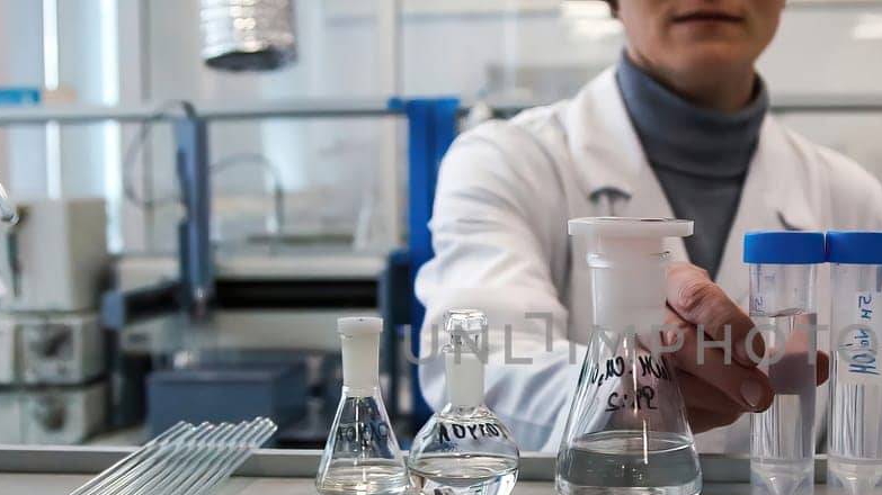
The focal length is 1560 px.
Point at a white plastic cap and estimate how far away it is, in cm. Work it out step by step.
Position in the image: (627, 267)
Edges: (627, 218), (629, 326)
Span in pixels = sqrt((629 - 627)^2 + (326 - 218)^2) = 108 px
Real span: about 5.1 cm
Depth = focal length * real span / span in pixels = 1560 * 5.1 / 108 = 73.7 cm
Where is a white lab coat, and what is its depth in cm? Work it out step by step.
Position in the image: (553, 275)
Edges: (420, 296), (842, 155)
Span in pixels = sqrt((842 - 420)^2 + (296 - 155)^2) = 445 px
Real span: about 37.8 cm
Depth = focal length * real span / span in pixels = 1560 * 37.8 / 445 = 132.5 cm
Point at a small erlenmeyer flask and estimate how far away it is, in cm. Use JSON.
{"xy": [627, 377], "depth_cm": 76.6}
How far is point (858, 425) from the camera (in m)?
0.769
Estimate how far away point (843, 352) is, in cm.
76.7
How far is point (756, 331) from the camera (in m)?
0.757
